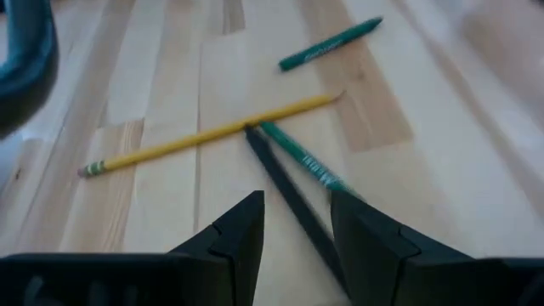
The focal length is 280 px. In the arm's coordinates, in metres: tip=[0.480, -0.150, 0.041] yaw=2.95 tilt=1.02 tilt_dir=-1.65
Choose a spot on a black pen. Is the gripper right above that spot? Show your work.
Black pen: pixel (289, 195)
Spot straight below the gripper: (308, 238)
Gap right in the picture ≈ -0.008 m
Gap up in the picture ≈ 0.025 m
Picture right, in the arm's axes = (cos(yaw), sin(yaw)) = (cos(2.95), sin(2.95)) = (-0.982, 0.190)
Picture up, in the arm's axes = (-sin(yaw), cos(yaw)) = (-0.190, -0.982)
Move = gap right · picture right + gap up · picture up = -0.008 · (-0.982, 0.190) + 0.025 · (-0.190, -0.982) = (0.003, -0.026) m
Target = tip + move = (0.480, -0.150) + (0.003, -0.026) = (0.483, -0.176) m
Distance to move = √(0.003² + (-0.026)²) = 0.026 m
Lined up (within 0.02 m)? 0.026 ≥ 0.02, so no
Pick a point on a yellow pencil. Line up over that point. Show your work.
Yellow pencil: pixel (212, 132)
Spot straight below the gripper: (308, 238)
Gap right in the picture ≈ -0.058 m
Gap up in the picture ≈ 0.077 m
Picture right, in the arm's axes = (cos(yaw), sin(yaw)) = (cos(2.95), sin(2.95)) = (-0.982, 0.190)
Picture up, in the arm's axes = (-sin(yaw), cos(yaw)) = (-0.190, -0.982)
Move = gap right · picture right + gap up · picture up = -0.058 · (-0.982, 0.190) + 0.077 · (-0.190, -0.982) = (0.042, -0.087) m
Target = tip + move = (0.480, -0.150) + (0.042, -0.087) = (0.522, -0.237) m
Distance to move = √(0.042² + (-0.087)²) = 0.097 m
Lined up already (within 0.02 m)? 0.097 ≥ 0.02, so no
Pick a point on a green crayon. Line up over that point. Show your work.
Green crayon: pixel (303, 157)
Spot straight below the gripper: (308, 238)
Gap right in the picture ≈ 0.002 m
Gap up in the picture ≈ 0.047 m
Picture right, in the arm's axes = (cos(yaw), sin(yaw)) = (cos(2.95), sin(2.95)) = (-0.982, 0.190)
Picture up, in the arm's axes = (-sin(yaw), cos(yaw)) = (-0.190, -0.982)
Move = gap right · picture right + gap up · picture up = 0.002 · (-0.982, 0.190) + 0.047 · (-0.190, -0.982) = (-0.011, -0.046) m
Target = tip + move = (0.480, -0.150) + (-0.011, -0.046) = (0.469, -0.196) m
Distance to move = √((-0.011)² + (-0.046)²) = 0.047 m
Lined up already (within 0.02 m)? 0.047 ≥ 0.02, so no
